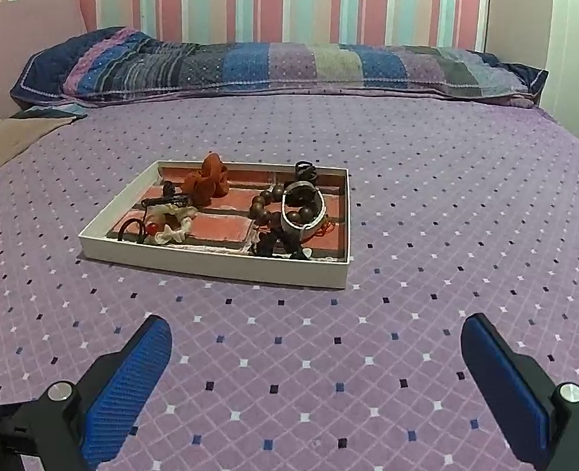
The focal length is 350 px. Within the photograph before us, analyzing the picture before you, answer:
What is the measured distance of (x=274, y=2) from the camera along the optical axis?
4.929 feet

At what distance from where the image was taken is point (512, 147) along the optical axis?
748 mm

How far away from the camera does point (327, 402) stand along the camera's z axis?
256mm

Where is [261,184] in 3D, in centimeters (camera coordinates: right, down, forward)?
(-4.6, -8.2, 57.3)

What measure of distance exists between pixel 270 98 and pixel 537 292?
0.979 meters

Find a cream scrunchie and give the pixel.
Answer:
(173, 222)

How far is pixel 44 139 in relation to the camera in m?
0.830

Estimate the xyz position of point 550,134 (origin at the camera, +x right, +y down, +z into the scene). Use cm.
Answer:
(85.0, -32.5, 88.9)

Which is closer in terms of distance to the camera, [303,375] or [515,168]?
[303,375]

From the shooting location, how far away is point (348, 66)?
1127mm

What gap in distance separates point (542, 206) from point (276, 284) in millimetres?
492

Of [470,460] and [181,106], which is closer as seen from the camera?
[470,460]

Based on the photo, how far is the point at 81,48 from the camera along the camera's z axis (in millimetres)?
1225

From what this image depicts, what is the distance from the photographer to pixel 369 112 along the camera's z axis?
956mm

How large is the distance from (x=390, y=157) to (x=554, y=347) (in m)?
0.489

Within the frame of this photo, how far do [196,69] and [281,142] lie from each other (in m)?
0.656

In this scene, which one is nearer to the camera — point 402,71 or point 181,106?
point 181,106

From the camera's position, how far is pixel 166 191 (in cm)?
52.4
